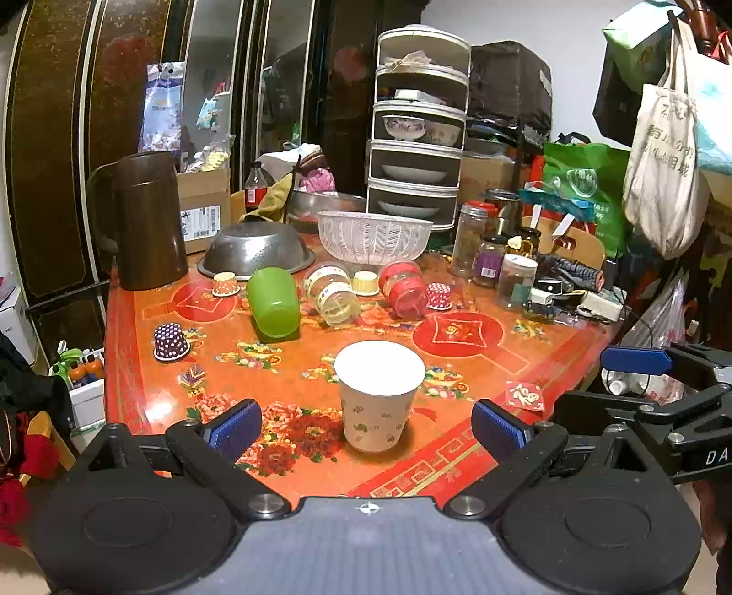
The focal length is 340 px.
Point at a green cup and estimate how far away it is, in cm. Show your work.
Position in the image: (273, 302)
Edges: (249, 310), (298, 299)
Span in pixels = sqrt((298 - 249)^2 + (310 - 299)^2) = 50 px
True span: about 6.5 cm
Distance = focal length * true span / span in pixels = 340 * 6.5 / 50 = 44.2 cm
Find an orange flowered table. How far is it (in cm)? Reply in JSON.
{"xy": [458, 458], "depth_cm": 28.6}
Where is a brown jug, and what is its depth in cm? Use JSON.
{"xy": [144, 220], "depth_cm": 50.4}
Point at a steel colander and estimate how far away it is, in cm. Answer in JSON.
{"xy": [256, 250], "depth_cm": 61.2}
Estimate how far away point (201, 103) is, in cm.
92.0
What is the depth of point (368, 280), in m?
0.559
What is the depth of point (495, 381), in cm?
39.0
